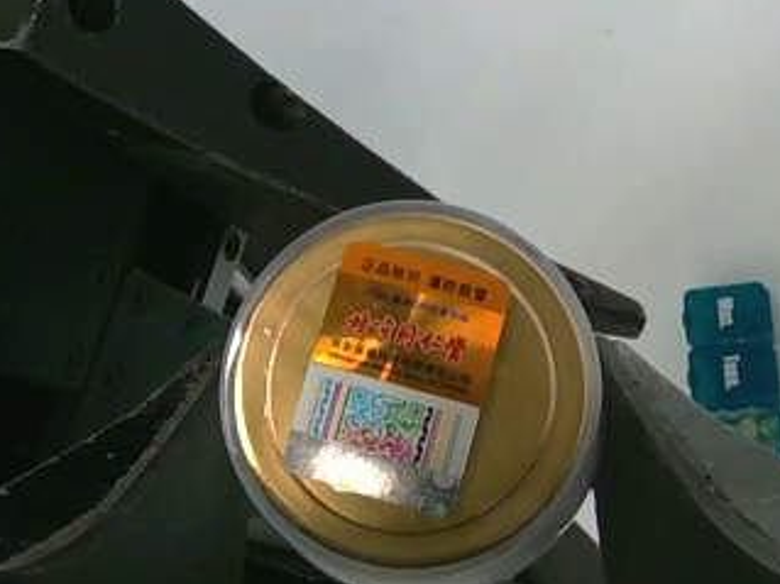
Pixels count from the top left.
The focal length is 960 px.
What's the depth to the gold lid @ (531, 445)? Approx. 0.110m.
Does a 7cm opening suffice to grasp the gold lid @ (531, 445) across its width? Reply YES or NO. YES.
